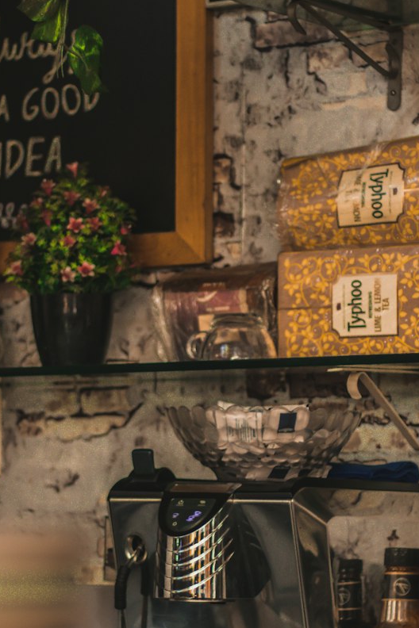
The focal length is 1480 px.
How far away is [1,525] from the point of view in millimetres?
2635

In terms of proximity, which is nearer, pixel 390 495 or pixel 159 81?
pixel 390 495

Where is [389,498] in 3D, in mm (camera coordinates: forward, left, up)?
(2147, -261, -268)

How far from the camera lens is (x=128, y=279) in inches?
96.1

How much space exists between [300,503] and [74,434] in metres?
0.73

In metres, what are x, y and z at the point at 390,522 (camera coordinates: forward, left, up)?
(2.20, -0.27, -0.31)

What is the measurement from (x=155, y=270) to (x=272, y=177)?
264 millimetres

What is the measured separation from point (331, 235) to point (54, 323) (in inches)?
19.5

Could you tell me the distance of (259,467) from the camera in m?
2.10

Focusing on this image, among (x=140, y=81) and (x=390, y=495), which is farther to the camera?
(x=140, y=81)

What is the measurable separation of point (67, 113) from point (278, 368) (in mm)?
703

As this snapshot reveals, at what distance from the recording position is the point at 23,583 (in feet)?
7.83

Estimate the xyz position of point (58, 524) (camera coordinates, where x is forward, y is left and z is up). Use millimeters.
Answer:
(2586, 264, -368)

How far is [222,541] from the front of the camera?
6.47 ft

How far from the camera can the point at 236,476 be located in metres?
2.12

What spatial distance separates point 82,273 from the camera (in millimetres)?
2387

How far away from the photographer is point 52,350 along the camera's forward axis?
2.43 meters

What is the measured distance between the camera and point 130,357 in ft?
8.40

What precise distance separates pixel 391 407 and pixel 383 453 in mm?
147
